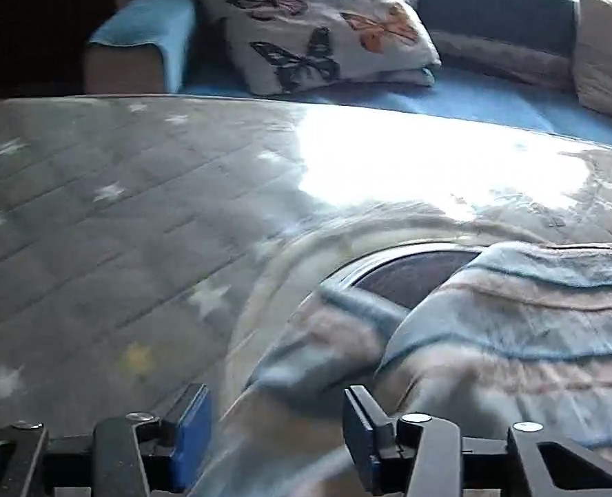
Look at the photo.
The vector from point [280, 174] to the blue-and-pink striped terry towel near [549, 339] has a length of 24.5 centimeters.
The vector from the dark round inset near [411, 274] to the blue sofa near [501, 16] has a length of 170.2 centimeters.
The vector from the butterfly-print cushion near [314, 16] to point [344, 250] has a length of 118.8 centimeters.
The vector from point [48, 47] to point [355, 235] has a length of 210.0 centimeters.
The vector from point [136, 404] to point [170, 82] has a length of 105.1 centimeters.
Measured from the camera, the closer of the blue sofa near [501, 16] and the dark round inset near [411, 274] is the dark round inset.
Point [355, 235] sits 36.9 centimeters from the camera.
